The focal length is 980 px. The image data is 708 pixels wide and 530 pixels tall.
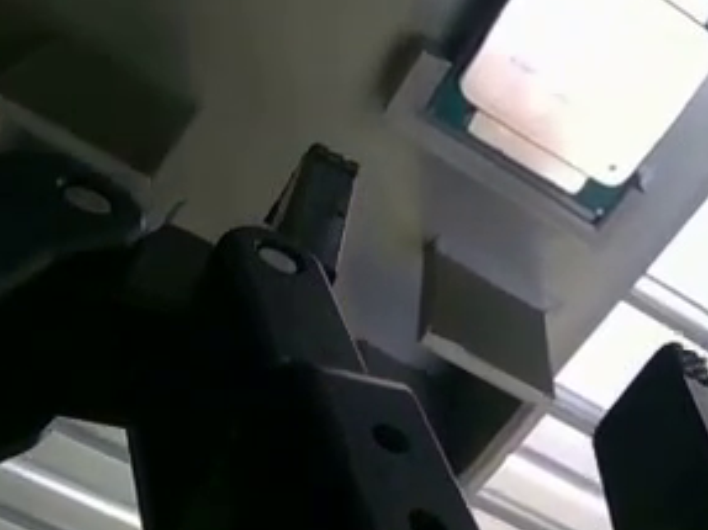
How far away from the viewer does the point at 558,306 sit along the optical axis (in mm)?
235

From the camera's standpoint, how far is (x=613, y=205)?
210 mm

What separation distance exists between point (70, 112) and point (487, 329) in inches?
3.73

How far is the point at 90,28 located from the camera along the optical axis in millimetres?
215

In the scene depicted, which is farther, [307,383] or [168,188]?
[168,188]

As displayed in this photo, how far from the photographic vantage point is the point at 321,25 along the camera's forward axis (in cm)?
21.0

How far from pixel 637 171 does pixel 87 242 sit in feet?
0.474

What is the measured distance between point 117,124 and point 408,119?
0.058 metres

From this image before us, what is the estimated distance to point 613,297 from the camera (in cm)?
23.4

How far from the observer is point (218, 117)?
22.2cm

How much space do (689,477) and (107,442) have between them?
0.194 metres

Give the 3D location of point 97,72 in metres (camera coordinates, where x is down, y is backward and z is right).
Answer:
(-0.039, -0.211, -0.052)

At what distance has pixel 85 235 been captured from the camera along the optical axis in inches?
4.00

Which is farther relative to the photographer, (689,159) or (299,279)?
(689,159)

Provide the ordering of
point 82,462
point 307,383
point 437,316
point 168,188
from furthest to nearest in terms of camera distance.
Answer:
point 82,462
point 168,188
point 437,316
point 307,383

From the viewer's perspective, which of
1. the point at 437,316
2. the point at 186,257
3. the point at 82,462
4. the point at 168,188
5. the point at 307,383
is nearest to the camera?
the point at 307,383

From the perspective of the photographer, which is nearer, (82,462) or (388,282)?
(388,282)

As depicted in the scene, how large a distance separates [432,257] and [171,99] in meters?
0.067

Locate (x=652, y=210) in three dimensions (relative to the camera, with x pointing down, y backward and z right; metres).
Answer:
(-0.013, -0.221, 0.069)

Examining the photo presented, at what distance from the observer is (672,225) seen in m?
0.223

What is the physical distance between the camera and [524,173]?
210 mm

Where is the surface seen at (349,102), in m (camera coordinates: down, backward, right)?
(-0.035, -0.217, -0.001)

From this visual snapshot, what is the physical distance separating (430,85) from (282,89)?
3.4 centimetres
